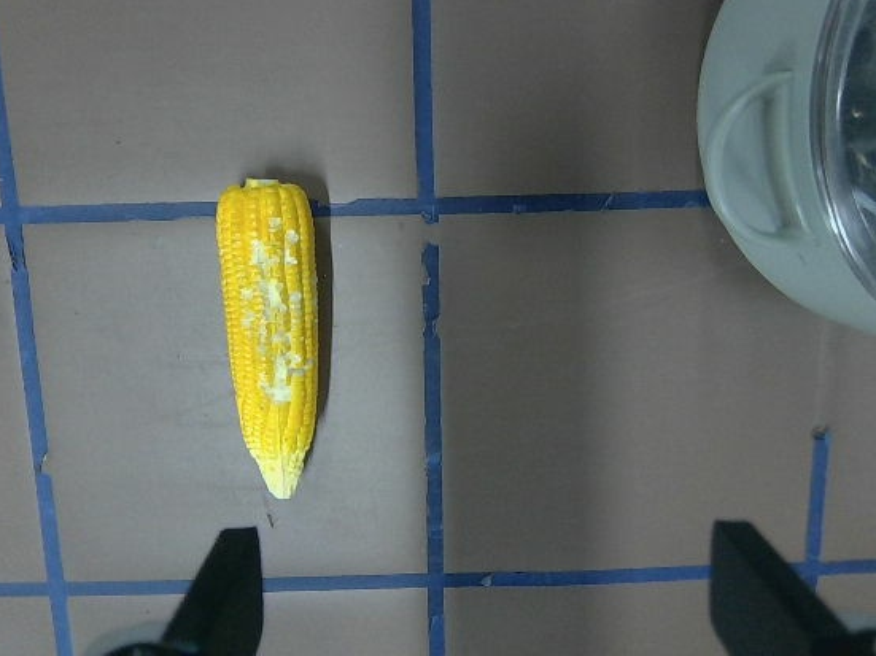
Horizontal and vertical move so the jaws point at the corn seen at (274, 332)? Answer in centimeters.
Left by 9.3 cm, then up by 0.2 cm

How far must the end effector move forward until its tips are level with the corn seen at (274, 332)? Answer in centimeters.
23.4 cm

